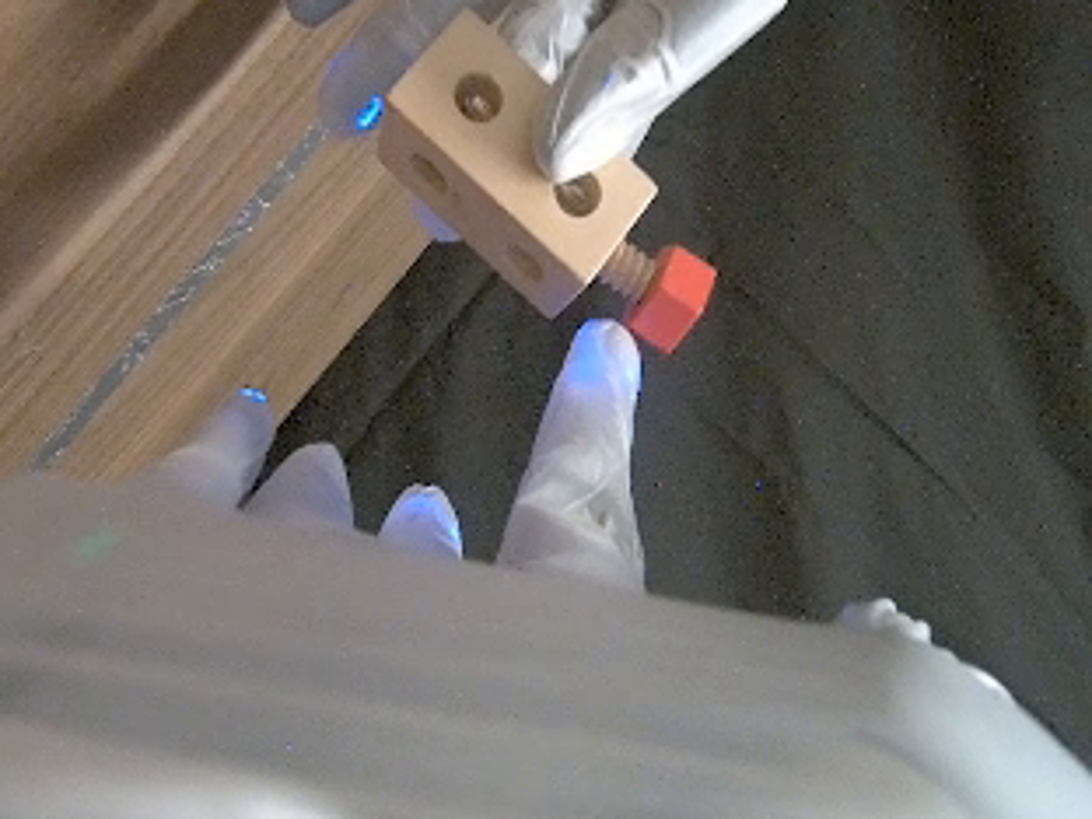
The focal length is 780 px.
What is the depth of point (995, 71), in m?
0.669
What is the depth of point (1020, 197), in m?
0.654
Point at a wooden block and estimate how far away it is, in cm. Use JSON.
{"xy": [467, 103], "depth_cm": 18.4}
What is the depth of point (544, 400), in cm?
60.7
